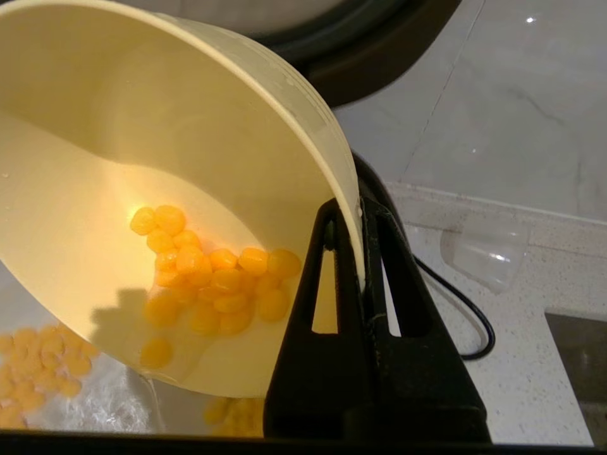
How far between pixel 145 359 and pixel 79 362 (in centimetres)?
12.0

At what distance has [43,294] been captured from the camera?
149 millimetres

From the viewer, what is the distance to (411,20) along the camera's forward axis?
225 mm

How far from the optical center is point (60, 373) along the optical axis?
0.248 meters

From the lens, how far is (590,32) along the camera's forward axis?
34.4cm

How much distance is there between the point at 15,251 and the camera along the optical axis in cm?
14.3

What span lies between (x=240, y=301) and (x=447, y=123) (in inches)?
12.69

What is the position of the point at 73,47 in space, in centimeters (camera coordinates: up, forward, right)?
(5.3, 12.1, -6.8)

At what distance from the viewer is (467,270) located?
1.454 ft

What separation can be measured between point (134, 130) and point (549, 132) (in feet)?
1.353

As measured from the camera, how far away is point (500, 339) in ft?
1.292

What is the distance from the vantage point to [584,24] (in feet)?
1.114

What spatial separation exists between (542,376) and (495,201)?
20.2 centimetres

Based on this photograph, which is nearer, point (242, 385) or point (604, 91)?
point (242, 385)

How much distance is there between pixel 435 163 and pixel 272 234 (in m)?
0.322

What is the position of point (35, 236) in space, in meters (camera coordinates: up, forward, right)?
(-0.003, 0.149, -0.097)

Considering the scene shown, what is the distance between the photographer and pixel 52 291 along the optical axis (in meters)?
0.152

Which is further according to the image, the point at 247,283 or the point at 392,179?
the point at 392,179

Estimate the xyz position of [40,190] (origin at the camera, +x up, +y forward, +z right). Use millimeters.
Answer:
(13, 150, -95)

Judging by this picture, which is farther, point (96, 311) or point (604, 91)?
point (604, 91)

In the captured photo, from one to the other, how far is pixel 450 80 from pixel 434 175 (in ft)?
0.365
